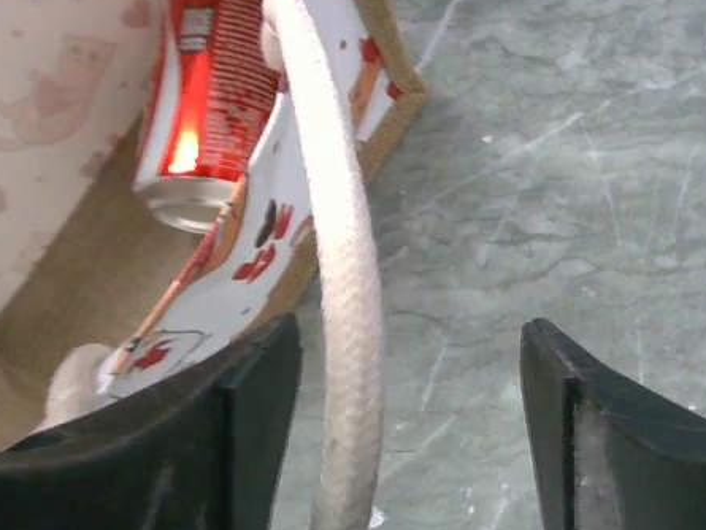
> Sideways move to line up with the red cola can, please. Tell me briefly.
88 mm left, approximately.
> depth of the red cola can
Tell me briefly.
I'd estimate 255 mm.
